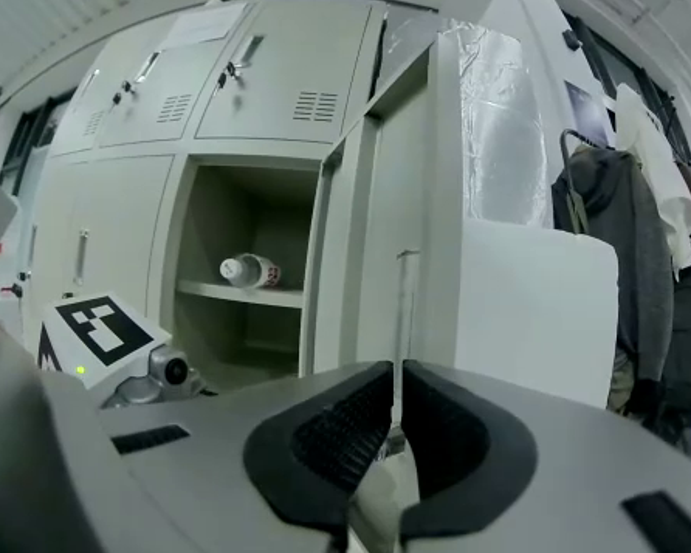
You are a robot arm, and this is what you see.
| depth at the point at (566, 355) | 270 mm. |
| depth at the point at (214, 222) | 474 mm. |
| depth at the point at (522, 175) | 383 mm. |
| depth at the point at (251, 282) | 406 mm. |
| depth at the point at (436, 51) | 110 mm. |
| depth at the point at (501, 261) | 273 mm. |
